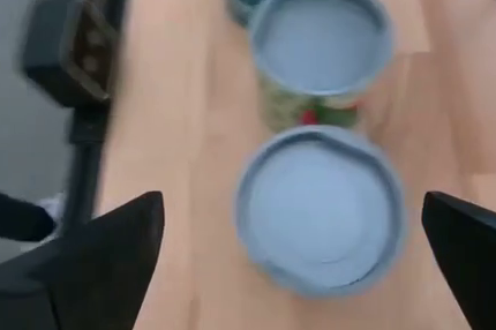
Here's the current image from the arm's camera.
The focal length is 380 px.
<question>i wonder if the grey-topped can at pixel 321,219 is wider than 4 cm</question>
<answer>yes</answer>
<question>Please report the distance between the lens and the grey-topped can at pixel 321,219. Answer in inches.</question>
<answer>approx. 5.5 in</answer>
